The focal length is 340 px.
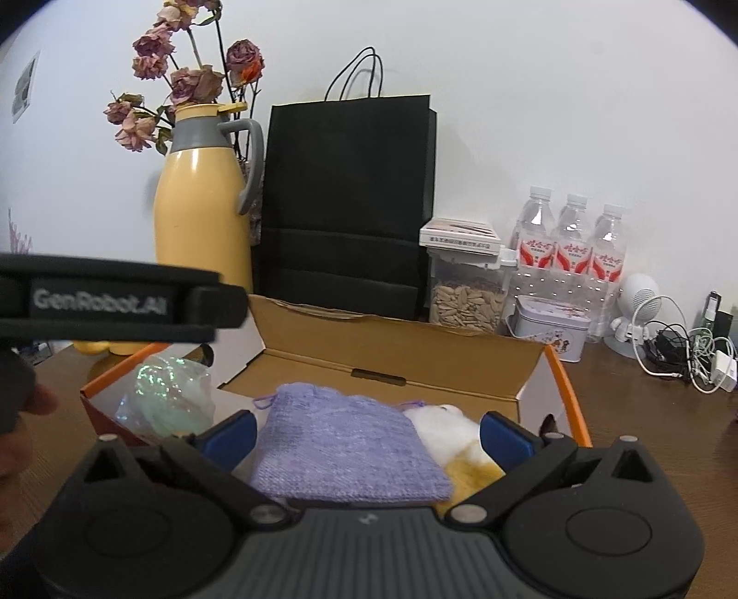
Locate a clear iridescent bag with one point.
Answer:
(169, 396)

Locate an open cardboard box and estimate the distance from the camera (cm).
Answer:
(392, 343), 34.2 cm

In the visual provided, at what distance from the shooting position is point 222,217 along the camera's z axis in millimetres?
384

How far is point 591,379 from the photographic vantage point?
14.85 inches

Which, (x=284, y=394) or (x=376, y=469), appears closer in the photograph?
(x=376, y=469)

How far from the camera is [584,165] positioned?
0.421 m

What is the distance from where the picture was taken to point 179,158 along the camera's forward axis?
0.348 meters

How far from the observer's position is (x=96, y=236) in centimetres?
79.0

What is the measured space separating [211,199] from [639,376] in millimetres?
633

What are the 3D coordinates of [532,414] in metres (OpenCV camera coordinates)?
(0.144, 0.073, 0.273)

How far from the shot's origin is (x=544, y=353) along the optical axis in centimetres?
29.4

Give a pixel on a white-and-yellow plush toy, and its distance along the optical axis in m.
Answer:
(455, 443), 0.202 m

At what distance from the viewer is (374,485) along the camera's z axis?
5.89 inches

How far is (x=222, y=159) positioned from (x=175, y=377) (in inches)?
12.69

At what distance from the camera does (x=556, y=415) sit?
0.225 metres

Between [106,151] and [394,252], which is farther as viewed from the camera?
[106,151]

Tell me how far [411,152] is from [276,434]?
37.3 cm

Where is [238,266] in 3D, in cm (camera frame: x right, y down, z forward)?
(-17.6, -8.8, 43.1)

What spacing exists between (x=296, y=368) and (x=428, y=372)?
14.2 centimetres

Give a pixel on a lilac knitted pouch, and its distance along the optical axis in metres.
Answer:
[342, 452], 0.175 metres
